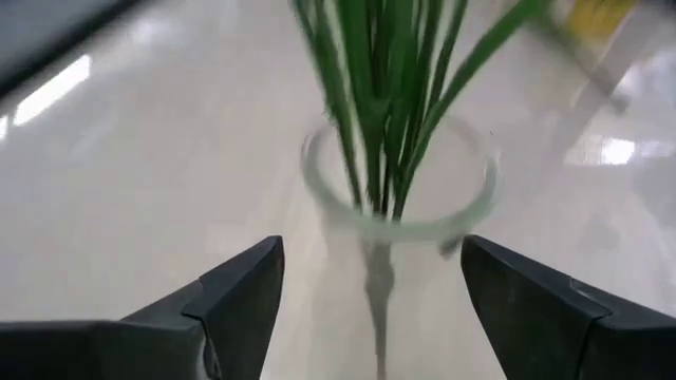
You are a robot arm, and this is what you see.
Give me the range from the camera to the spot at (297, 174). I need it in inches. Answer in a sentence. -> From the lens, the spot at (297, 174) is about 11.8 in away.
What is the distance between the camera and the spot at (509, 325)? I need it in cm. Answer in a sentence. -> The distance from the camera to the spot at (509, 325) is 8.1 cm.
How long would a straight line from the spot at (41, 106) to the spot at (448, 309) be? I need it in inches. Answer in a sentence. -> Between the spot at (41, 106) and the spot at (448, 309), the distance is 17.3 in.
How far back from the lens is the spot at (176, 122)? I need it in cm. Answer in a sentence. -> In this image, the depth of the spot at (176, 122) is roughly 34.4 cm.
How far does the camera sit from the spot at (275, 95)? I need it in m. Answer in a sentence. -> Measured from the camera, the spot at (275, 95) is 0.381 m away.
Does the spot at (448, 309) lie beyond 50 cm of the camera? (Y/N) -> N
